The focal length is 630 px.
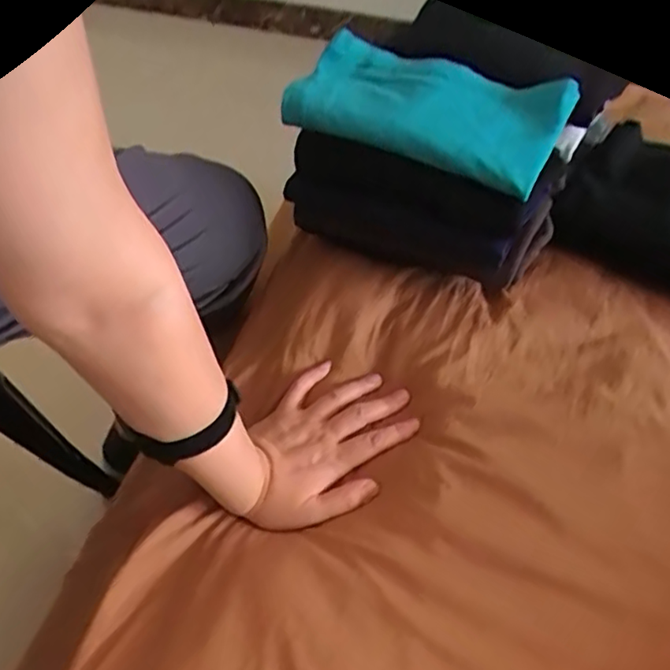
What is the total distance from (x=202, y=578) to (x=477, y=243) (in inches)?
14.47

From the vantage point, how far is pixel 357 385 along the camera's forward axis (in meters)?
0.578

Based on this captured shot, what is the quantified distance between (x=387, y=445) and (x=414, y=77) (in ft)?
1.141

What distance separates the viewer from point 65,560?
3.696ft

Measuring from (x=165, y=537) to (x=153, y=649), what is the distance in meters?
0.086

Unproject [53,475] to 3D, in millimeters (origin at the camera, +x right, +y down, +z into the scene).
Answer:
(-510, 255, 1144)

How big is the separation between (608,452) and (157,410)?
1.143 ft

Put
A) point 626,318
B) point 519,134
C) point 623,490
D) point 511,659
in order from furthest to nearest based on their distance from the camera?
1. point 626,318
2. point 519,134
3. point 623,490
4. point 511,659

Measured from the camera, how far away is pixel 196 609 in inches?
18.29

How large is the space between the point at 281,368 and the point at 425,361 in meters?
0.138

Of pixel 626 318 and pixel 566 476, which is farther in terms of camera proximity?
pixel 626 318

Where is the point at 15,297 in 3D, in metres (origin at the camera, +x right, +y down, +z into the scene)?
(-0.168, -0.020, 0.330)

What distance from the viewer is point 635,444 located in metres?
0.501

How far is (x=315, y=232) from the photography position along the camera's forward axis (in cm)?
63.5

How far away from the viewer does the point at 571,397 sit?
540mm

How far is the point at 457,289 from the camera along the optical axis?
0.646m

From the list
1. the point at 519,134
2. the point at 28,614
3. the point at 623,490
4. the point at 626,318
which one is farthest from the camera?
the point at 28,614

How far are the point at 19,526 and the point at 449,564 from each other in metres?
0.945

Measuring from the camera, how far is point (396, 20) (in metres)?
0.844

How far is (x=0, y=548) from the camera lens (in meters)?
1.111

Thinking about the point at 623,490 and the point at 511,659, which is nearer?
the point at 511,659

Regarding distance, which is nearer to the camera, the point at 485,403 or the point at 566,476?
the point at 566,476

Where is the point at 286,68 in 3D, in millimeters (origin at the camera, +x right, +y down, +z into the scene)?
(-58, -320, 756)
